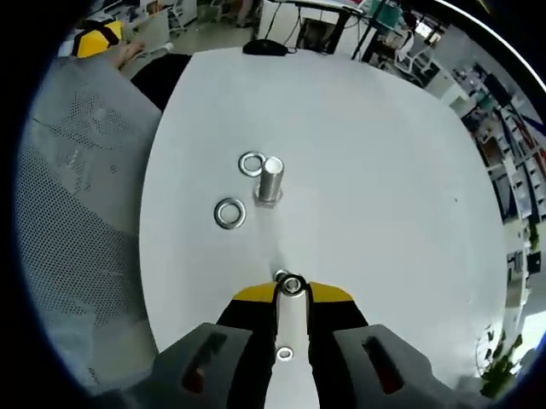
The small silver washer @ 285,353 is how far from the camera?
15.3 cm from the camera.
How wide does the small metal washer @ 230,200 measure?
Just about 3.6 cm.
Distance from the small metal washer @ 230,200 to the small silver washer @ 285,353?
Straight line: 18.9 cm.
